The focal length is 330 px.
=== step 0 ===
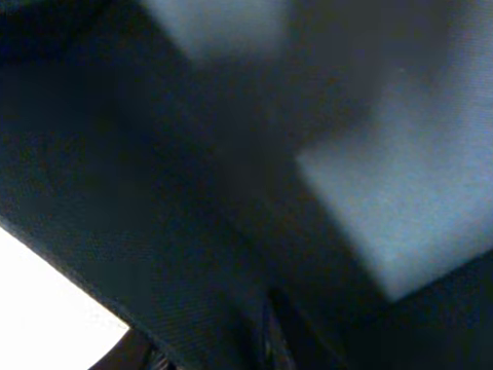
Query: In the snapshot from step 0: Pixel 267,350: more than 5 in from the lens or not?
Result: No.
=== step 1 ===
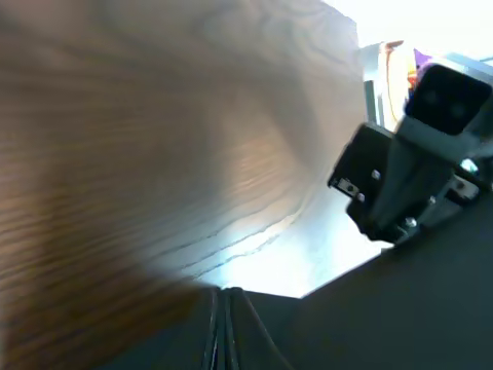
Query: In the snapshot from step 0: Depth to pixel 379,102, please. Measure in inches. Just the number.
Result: 4.3
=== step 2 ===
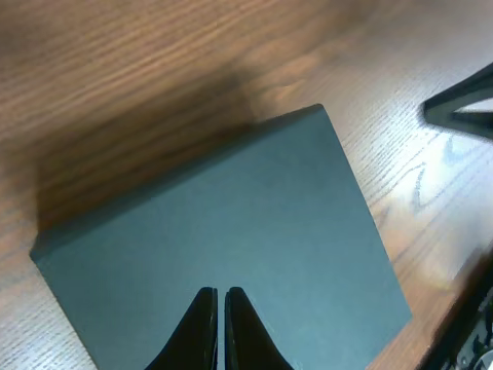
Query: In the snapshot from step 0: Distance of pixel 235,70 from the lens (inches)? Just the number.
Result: 4.1
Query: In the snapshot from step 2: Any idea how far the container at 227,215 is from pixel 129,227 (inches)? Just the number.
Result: 2.3
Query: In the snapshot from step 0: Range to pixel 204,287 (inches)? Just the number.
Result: 3.3
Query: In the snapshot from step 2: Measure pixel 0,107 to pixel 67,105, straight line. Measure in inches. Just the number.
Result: 1.6
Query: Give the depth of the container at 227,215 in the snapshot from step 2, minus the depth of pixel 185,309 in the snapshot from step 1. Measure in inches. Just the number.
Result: -3.6
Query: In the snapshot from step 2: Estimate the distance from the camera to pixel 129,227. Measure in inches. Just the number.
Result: 6.6
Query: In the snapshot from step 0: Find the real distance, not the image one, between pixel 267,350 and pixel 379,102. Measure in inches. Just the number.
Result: 3.2
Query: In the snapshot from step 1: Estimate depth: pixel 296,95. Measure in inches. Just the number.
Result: 20.3
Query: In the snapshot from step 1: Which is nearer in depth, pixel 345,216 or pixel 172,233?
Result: pixel 172,233
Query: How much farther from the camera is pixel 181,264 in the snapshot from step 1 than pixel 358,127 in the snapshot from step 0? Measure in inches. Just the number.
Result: 6.8
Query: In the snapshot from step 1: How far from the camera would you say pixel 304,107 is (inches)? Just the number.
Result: 21.3
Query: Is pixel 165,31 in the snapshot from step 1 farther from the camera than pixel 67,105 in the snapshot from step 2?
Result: Yes.
